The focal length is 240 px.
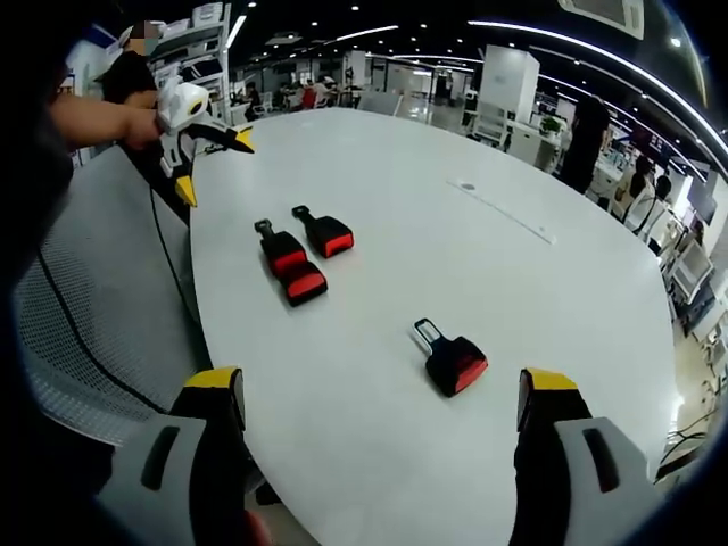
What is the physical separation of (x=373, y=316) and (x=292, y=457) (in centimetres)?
18.7

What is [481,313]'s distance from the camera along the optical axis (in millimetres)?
303

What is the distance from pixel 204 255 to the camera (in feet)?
1.15

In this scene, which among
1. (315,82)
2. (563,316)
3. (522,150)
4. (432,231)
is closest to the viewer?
(563,316)

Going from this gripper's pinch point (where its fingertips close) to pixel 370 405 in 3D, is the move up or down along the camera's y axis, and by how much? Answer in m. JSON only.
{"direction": "down", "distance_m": 0.067}

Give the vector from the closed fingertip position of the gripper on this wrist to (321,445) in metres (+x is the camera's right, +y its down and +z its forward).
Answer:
(-0.051, 0.096, 0.052)

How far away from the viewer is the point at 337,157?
71.0cm

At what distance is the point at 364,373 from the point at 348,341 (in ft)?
0.14

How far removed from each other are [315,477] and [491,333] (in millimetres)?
262

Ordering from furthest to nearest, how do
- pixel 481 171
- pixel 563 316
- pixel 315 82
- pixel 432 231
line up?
pixel 315 82, pixel 481 171, pixel 432 231, pixel 563 316

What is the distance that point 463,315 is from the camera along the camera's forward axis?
300mm

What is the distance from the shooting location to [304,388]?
0.22 meters

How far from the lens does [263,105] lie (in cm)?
410.0

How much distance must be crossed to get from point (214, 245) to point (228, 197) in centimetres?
21.1

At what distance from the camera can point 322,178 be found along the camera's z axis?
1.920 feet

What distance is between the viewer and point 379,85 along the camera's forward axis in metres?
4.29

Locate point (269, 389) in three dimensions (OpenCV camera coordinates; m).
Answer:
(-0.106, 0.119, 0.212)

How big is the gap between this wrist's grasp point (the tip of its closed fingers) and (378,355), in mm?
131

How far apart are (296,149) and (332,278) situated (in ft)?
2.27

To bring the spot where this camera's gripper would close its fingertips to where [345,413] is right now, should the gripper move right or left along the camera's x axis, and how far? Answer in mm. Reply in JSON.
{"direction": "left", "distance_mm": 30}

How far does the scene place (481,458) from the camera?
6.58 inches

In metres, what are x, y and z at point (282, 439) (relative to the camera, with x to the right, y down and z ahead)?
(-0.084, 0.156, 0.176)

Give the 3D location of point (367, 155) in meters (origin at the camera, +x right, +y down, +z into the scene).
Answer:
(-0.016, -0.396, 0.742)

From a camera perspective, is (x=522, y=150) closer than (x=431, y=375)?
No

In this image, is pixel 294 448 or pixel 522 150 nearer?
pixel 294 448

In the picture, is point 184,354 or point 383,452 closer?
point 383,452

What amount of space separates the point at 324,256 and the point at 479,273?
244 mm
